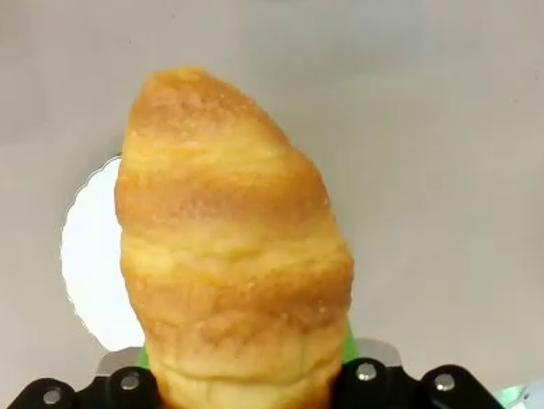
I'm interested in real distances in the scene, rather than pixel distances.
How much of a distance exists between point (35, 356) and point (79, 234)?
164 mm

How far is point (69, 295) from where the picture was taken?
41.2cm

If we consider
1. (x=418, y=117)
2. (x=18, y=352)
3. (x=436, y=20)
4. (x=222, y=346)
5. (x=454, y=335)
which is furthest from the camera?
(x=18, y=352)

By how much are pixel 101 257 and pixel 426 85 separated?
274mm

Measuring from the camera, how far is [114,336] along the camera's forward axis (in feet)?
1.327

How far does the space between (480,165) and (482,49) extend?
0.270ft

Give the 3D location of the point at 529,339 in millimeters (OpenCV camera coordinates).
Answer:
(228, 120, 399)

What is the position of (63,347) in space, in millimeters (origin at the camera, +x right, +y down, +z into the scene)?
(-193, 138, 438)

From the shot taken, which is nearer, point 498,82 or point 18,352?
point 498,82

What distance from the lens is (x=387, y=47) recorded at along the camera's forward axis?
1.065 feet

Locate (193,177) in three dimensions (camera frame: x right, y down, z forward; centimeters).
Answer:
(-1.5, -0.5, 9.8)

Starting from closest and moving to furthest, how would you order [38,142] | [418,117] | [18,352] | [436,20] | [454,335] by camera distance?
[436,20]
[418,117]
[38,142]
[454,335]
[18,352]

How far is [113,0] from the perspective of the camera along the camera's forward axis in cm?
32.4

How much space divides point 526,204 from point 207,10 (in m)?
0.274

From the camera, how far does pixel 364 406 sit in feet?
0.323

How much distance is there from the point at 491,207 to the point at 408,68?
0.122m

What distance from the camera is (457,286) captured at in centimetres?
38.4

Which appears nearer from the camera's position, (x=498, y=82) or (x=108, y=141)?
(x=498, y=82)

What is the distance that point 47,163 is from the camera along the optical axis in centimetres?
37.2

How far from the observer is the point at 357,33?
0.323 metres

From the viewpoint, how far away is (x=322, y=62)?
1.088ft

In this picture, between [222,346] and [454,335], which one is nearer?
[222,346]

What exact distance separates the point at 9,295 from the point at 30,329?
3.9 centimetres
